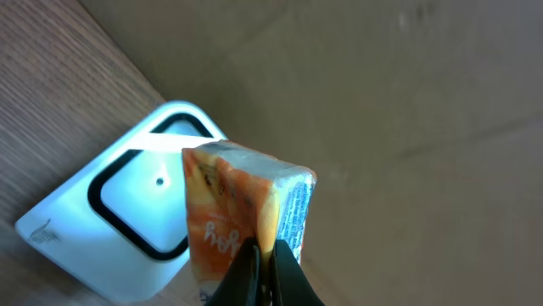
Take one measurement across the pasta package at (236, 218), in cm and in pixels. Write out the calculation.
Physical size ~ 4.7 cm
Endpoints: (187, 222), (306, 214)
Size in the image = sqrt((306 - 187)**2 + (222 - 214)**2) = 119 px
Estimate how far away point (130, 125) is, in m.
0.25
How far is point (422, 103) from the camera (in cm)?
19.3
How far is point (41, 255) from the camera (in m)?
0.18
